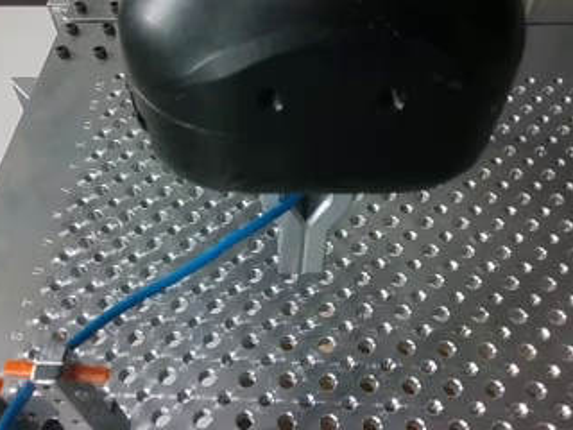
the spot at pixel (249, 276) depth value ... 31.0 cm.
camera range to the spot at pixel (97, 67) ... 41.7 cm.
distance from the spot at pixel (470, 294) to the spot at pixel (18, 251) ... 25.9 cm.
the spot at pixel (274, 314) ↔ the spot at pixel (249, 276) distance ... 2.9 cm.
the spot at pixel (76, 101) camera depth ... 39.3 cm.
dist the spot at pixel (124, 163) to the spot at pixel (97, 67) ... 10.6 cm.
